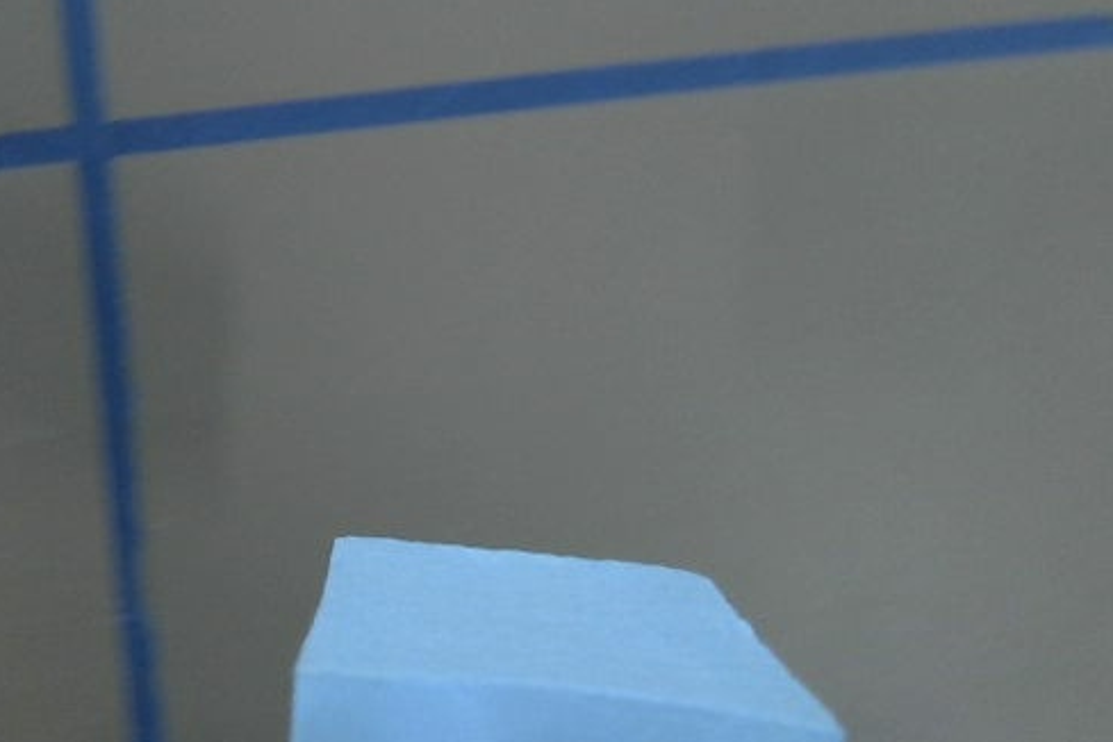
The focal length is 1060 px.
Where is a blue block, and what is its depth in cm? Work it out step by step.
Position in the image: (526, 727)
Opposite edges: (294, 721), (834, 721)
Span in pixels = 834 − 294 = 540 px
Physical span ≈ 6.7 cm
Distance = focal length × physical span ÷ span in pixels = 1060 × 6.7 ÷ 540 = 13.2 cm
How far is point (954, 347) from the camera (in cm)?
32.6
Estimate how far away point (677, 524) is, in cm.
32.6
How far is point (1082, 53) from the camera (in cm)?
32.2
